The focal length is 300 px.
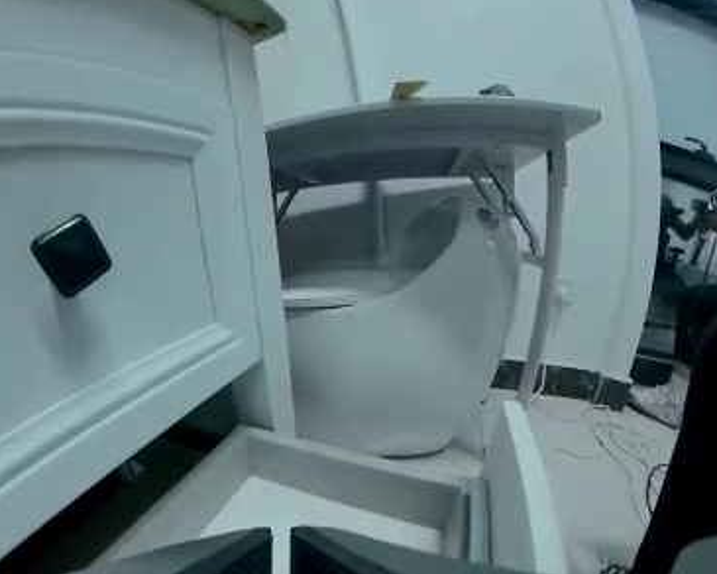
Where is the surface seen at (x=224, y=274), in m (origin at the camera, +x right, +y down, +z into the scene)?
(-0.100, -0.014, 0.216)

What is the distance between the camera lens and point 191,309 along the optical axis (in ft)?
0.59

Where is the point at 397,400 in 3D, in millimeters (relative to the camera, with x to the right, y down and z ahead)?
(87, 223, 585)

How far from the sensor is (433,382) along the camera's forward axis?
59.4 cm

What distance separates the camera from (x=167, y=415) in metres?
0.14

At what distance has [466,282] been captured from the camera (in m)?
0.59

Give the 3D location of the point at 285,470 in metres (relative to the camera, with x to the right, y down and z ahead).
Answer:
(-0.064, 0.179, 0.248)

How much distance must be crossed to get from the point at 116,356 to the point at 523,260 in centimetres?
71.7

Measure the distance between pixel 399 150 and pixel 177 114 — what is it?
502mm

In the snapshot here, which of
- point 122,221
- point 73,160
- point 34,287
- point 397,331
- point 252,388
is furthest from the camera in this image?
point 397,331

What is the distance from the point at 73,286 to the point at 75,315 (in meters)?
0.02

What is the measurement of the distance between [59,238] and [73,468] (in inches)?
4.30

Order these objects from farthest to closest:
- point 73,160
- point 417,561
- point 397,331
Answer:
1. point 397,331
2. point 73,160
3. point 417,561

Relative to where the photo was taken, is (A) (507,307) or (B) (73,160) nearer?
(B) (73,160)

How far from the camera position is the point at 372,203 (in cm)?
107.9

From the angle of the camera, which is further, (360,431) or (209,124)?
(360,431)

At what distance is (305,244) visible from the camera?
1136 mm

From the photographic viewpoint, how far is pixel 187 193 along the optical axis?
0.594 ft

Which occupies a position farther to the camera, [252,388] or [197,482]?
[252,388]

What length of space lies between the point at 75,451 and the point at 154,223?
137mm

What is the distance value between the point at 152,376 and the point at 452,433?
0.69 m

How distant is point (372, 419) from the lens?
0.59 metres

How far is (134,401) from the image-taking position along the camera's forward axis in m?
0.12
